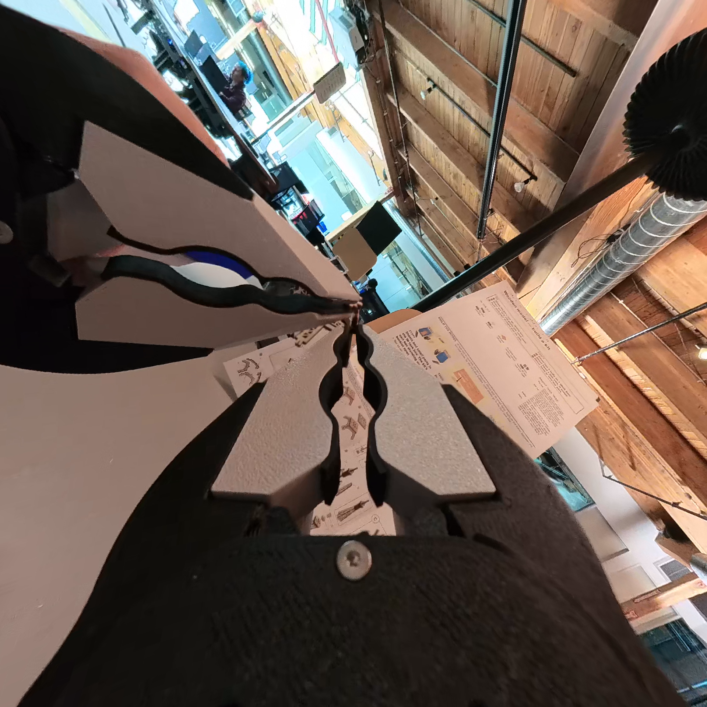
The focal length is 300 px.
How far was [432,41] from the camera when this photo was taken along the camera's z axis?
379.9 cm

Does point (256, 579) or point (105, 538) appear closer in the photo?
point (256, 579)

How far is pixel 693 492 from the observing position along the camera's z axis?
4.088m

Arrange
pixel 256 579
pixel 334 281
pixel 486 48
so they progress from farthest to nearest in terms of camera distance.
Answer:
pixel 486 48 → pixel 334 281 → pixel 256 579

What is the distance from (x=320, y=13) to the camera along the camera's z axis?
13.638 ft

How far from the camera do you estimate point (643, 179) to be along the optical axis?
6.540ft

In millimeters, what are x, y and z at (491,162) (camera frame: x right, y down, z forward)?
(1647, -2290, 3552)

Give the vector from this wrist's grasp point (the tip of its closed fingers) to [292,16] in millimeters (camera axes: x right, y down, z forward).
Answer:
(-890, -4932, 4204)

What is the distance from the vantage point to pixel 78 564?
176 millimetres

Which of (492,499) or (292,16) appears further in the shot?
(292,16)

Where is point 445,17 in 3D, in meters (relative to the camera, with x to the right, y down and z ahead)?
(1.084, -3.954, 3.487)

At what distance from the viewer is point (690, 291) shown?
8.261 ft

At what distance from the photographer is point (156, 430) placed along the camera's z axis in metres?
0.275

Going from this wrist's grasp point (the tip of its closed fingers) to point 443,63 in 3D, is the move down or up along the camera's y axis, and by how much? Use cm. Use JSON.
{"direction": "up", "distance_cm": 359.1}

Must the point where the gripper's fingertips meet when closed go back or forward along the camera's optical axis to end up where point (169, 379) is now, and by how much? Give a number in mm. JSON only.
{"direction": "forward", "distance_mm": 172}

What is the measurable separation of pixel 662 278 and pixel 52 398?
12.604 feet

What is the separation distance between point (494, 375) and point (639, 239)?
7.899ft

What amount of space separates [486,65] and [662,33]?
2962mm

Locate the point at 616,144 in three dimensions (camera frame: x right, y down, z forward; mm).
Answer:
(1583, -1259, 1784)

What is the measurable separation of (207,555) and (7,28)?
0.111 meters

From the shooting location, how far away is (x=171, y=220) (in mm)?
88

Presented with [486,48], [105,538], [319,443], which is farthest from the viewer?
[486,48]

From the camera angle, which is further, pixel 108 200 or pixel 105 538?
pixel 105 538

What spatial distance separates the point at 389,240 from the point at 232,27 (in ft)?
16.153

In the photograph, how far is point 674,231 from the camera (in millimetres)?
1826

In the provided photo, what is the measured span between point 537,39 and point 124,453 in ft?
13.898

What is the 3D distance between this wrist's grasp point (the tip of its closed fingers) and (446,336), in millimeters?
400
